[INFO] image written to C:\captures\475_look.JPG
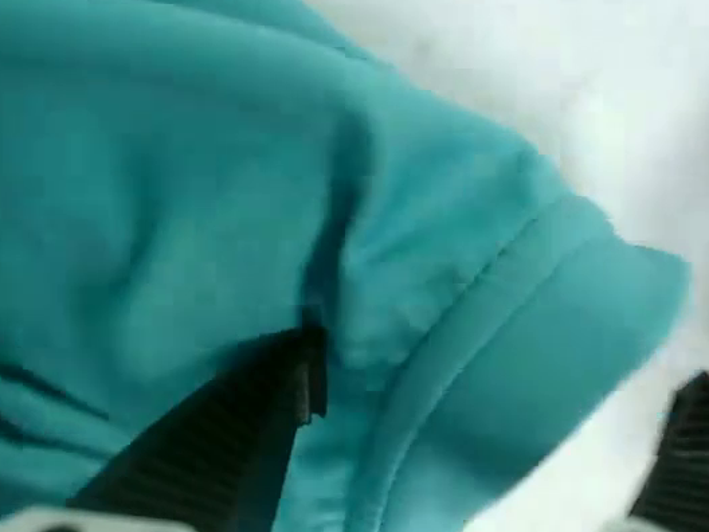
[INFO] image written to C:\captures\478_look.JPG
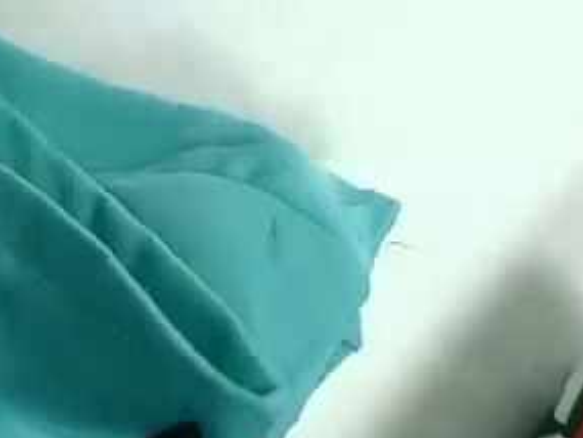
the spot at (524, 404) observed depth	23.9 cm
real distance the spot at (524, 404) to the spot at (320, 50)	10.5 cm
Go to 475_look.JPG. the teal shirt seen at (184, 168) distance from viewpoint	11.9 cm
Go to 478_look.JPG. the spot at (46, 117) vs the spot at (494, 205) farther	the spot at (494, 205)
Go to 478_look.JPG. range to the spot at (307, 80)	23.4 cm
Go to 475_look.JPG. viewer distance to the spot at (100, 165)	11.9 cm
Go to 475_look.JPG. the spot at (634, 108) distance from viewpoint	12.2 cm
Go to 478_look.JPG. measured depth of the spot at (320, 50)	23.6 cm
